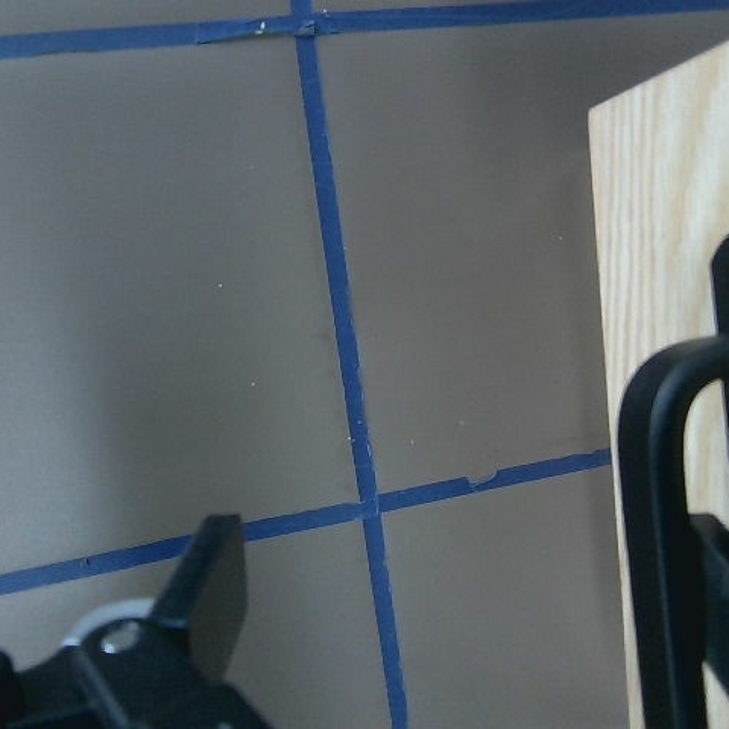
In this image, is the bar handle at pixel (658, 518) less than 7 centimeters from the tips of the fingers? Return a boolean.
True
